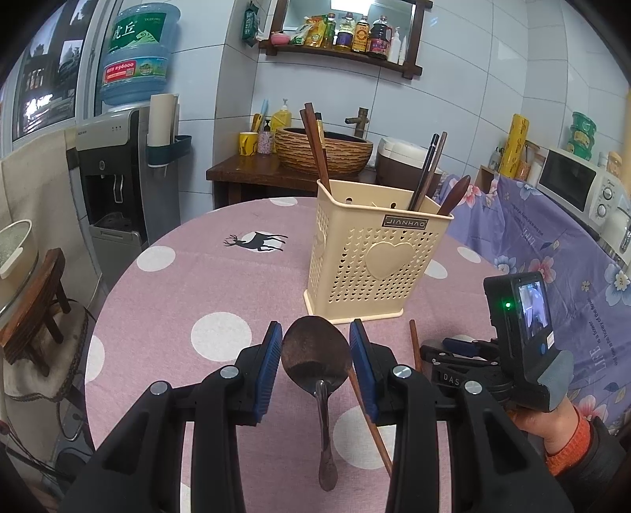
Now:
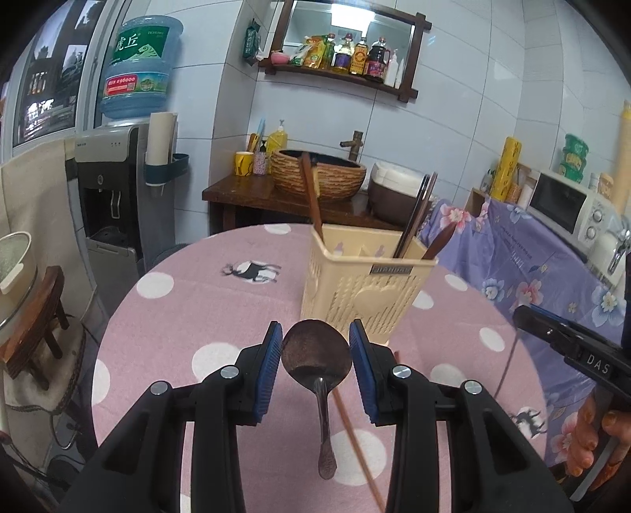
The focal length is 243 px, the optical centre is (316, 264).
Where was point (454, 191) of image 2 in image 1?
[463, 168]
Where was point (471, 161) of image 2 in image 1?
[479, 138]
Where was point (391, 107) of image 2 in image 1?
[395, 84]
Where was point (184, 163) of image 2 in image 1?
[187, 143]
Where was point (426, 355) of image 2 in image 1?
[442, 325]
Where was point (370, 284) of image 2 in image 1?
[383, 238]
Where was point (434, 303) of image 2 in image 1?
[448, 274]
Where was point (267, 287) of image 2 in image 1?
[273, 256]
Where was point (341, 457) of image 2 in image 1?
[354, 437]
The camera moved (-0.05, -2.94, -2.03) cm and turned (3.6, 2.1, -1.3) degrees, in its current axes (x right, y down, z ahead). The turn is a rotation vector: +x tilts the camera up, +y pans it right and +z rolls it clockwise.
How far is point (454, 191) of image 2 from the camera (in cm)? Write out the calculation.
Same point in image 1: (463, 168)
Lens distortion: too large to triangulate
Depth by eye ≈ 117.2 cm
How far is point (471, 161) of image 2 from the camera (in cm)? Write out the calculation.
Same point in image 1: (479, 138)
Lens distortion: too large to triangulate
Depth by eye ≈ 106.7 cm
